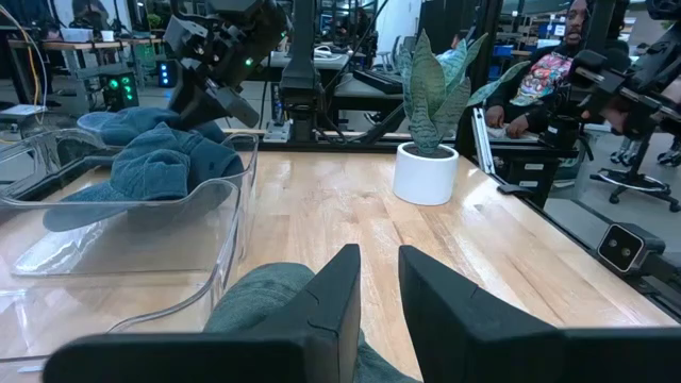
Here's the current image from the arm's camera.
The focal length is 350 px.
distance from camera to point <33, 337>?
That's 27.1 centimetres.
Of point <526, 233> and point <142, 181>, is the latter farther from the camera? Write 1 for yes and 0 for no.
0
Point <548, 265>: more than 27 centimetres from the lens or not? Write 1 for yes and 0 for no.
1
